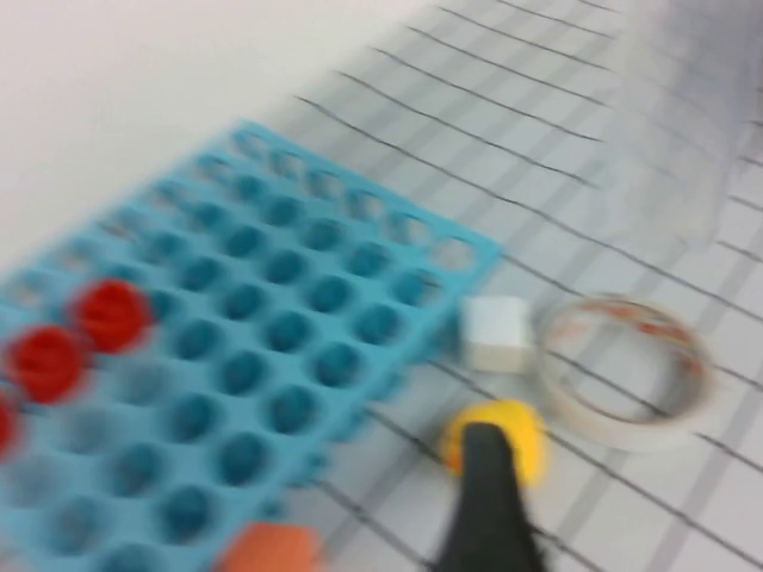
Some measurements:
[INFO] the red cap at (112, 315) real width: 0.03 m.
